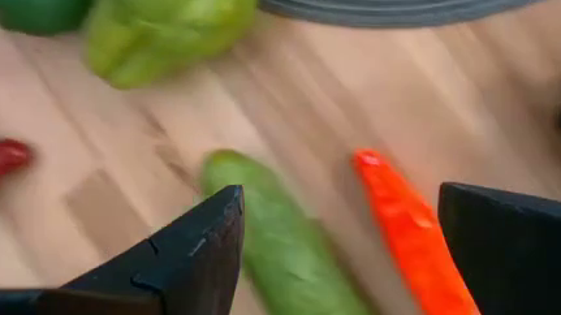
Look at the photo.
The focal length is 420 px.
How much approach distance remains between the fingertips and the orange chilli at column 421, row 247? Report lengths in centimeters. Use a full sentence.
The approach depth from the fingertips to the orange chilli at column 421, row 247 is about 6.2 cm.
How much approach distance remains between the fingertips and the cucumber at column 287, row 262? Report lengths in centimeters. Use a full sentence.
The approach depth from the fingertips to the cucumber at column 287, row 262 is about 6.7 cm.
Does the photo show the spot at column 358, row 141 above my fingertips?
Yes.
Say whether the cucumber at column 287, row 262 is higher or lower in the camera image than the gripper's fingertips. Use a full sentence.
The cucumber at column 287, row 262 is lower in the camera image.
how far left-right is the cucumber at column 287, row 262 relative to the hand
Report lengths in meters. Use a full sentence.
The left/right displacement of the cucumber at column 287, row 262 relative to the tool tip is 0.019 m left.
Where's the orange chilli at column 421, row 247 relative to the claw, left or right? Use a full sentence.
From the hand's current position, the orange chilli at column 421, row 247 is to the right.
